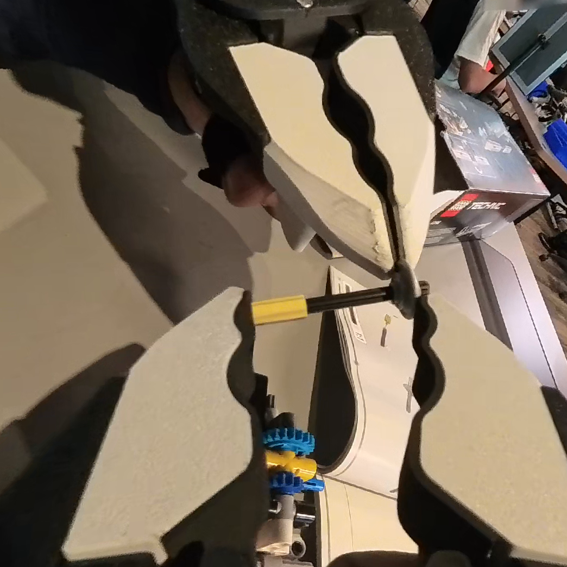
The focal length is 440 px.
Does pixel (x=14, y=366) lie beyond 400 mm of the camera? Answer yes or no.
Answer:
no
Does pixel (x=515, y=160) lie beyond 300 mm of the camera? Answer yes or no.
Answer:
yes
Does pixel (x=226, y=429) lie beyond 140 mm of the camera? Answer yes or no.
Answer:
no
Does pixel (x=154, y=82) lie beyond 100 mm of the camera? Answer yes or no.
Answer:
yes
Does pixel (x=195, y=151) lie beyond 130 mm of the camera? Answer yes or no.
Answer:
yes
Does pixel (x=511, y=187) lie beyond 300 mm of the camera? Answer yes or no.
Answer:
yes
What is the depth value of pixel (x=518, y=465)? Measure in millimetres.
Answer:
roughly 67 mm
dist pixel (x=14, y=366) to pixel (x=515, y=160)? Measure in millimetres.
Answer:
roughly 506 mm
